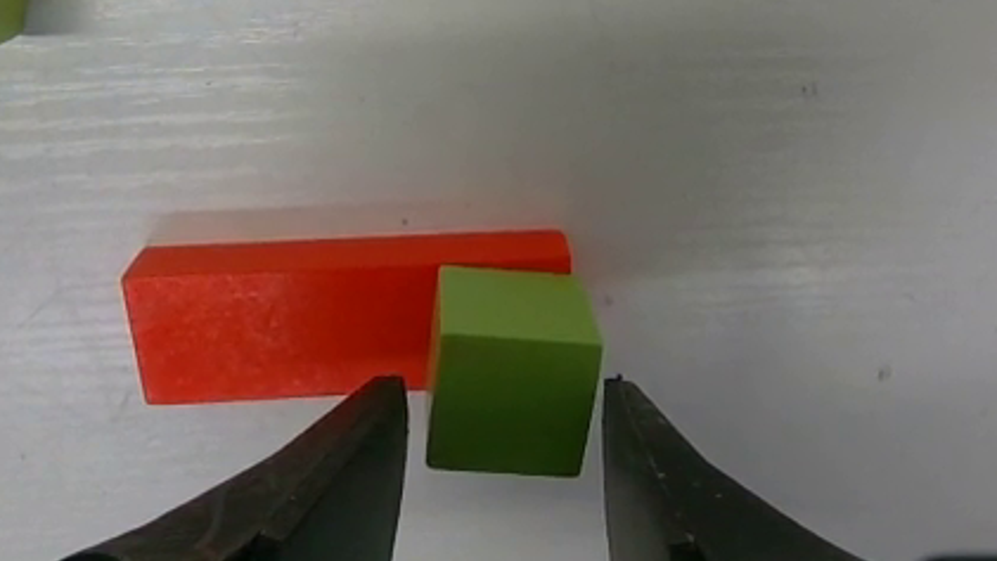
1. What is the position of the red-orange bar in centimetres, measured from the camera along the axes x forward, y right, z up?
[15.9, -4.2, -0.6]
